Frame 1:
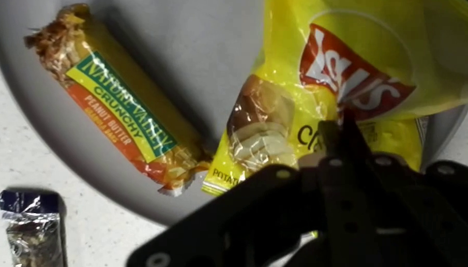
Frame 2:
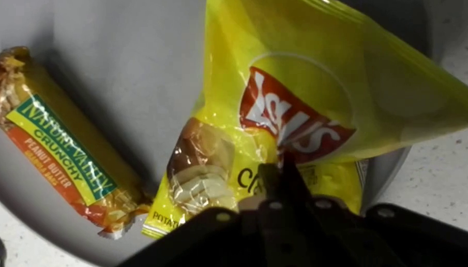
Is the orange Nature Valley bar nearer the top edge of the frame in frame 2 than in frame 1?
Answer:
no
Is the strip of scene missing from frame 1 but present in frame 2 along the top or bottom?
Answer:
top
